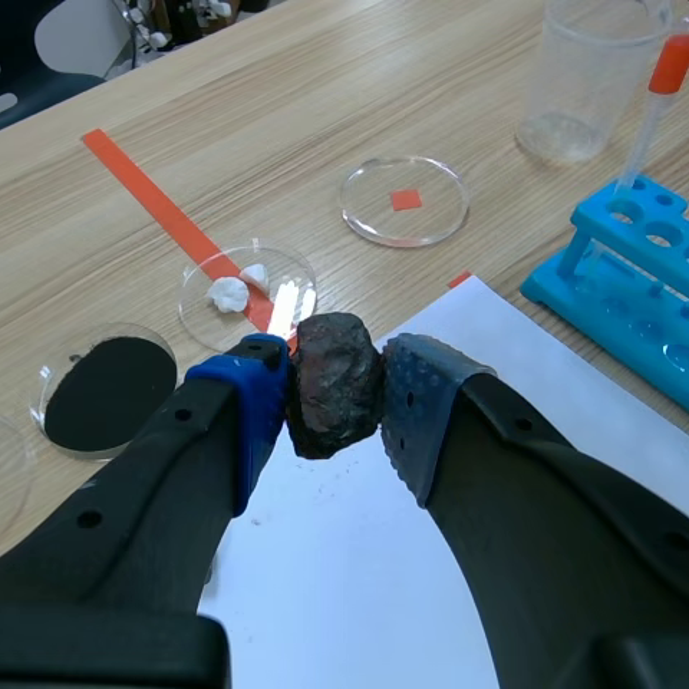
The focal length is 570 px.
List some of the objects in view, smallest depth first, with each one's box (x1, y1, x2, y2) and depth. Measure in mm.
1. clear petri dish: [29, 323, 178, 461], 331 mm
2. clear plastic cup: [517, 0, 672, 162], 352 mm
3. white cotton ball: [207, 277, 248, 313], 353 mm
4. white cotton ball: [240, 264, 270, 294], 362 mm
5. clear petri dish: [178, 240, 319, 352], 366 mm
6. clear petri dish: [340, 156, 469, 248], 404 mm
7. orange tape strip: [390, 189, 422, 211], 406 mm
8. orange tape strip: [83, 129, 273, 332], 408 mm

